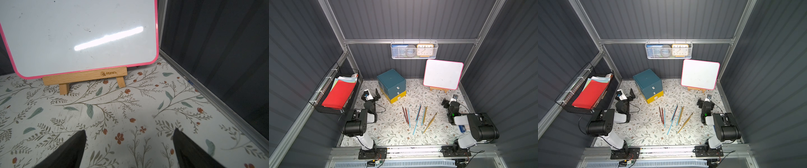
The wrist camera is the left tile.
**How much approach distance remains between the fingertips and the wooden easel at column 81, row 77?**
14.1 cm from the fingertips.

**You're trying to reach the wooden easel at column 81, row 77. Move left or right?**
Should be left.

